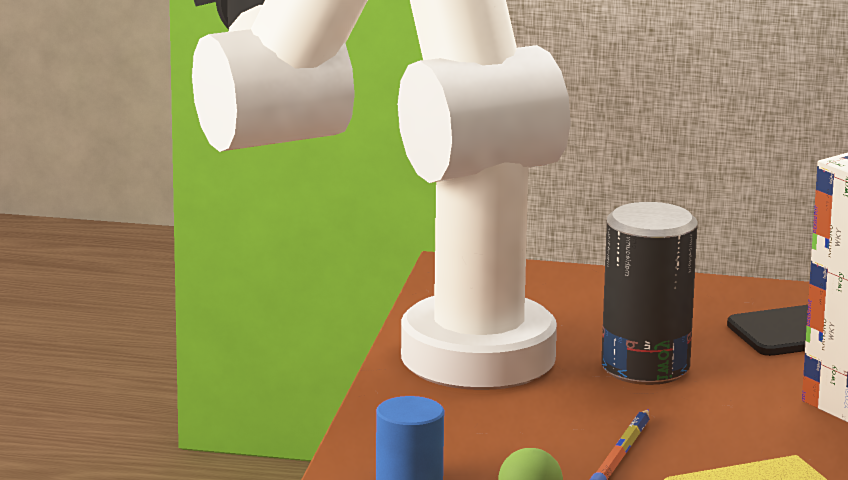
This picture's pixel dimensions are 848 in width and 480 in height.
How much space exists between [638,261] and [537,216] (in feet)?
1.35

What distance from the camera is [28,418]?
3798 mm

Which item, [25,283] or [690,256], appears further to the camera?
[25,283]

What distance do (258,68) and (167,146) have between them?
2.40 metres

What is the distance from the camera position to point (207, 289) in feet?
11.87

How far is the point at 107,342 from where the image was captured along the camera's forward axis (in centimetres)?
404.7

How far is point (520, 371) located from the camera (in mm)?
2044

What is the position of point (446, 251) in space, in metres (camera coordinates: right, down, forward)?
(0.016, 0.008, 2.040)

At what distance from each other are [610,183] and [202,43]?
1.501 ft

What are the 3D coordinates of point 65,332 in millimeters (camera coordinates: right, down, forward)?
(-522, 135, 4080)

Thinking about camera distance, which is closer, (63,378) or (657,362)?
(657,362)

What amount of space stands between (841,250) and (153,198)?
103.26 inches

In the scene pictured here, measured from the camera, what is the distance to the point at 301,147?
138.75 inches

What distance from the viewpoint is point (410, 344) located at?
81.13 inches

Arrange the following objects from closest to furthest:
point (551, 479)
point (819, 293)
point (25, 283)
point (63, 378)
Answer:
point (551, 479)
point (819, 293)
point (63, 378)
point (25, 283)

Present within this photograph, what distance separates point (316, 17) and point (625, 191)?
441 millimetres

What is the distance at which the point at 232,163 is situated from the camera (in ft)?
11.64

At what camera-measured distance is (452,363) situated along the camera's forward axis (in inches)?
80.20

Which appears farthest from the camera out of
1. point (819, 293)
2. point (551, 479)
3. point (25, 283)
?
point (25, 283)

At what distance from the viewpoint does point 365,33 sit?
11.337 ft

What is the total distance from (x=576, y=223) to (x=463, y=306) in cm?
39.6

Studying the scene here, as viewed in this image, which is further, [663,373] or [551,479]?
[663,373]

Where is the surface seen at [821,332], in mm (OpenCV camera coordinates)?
(284, 66, 2001)
